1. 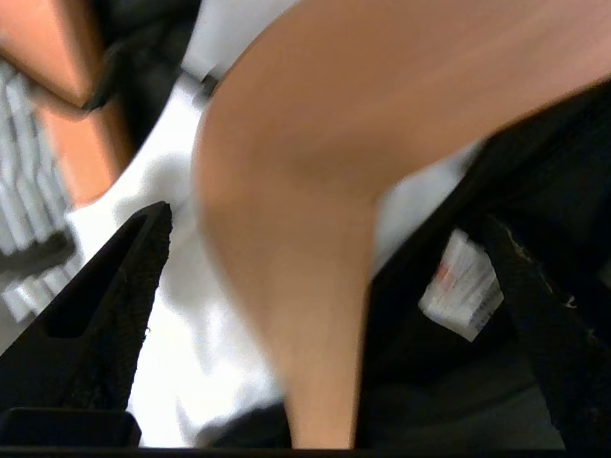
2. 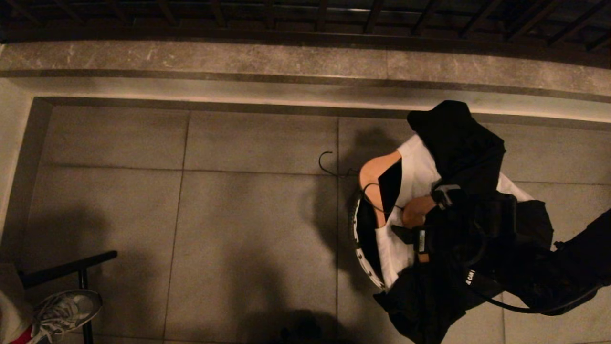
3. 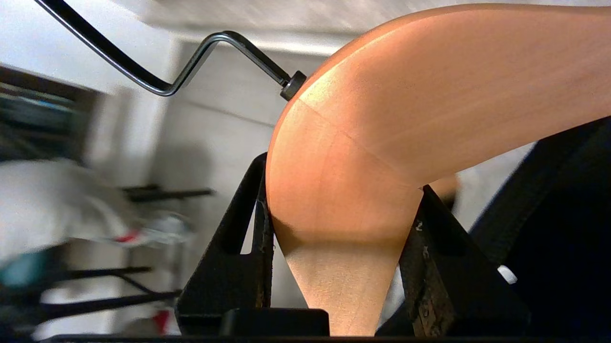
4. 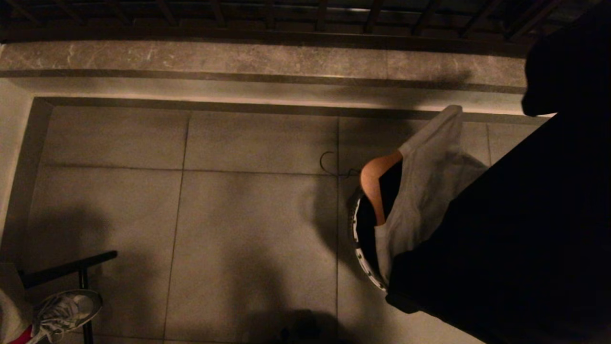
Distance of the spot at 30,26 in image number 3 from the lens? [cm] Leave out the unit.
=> 95.4
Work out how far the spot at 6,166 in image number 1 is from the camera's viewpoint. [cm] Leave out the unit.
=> 15.1
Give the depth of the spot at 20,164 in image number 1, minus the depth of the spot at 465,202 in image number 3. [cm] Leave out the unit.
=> -28.9
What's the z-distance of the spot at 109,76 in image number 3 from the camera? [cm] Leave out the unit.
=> 116.0
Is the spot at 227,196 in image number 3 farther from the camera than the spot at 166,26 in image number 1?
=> Yes.
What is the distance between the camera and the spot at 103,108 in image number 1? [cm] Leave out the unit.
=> 10.8
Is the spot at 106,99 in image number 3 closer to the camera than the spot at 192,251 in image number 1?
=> No.
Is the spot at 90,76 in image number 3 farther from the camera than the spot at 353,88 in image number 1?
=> Yes.
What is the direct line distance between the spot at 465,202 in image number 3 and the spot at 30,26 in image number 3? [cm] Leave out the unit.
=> 130.0
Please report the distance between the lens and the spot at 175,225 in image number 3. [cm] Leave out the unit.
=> 109.8
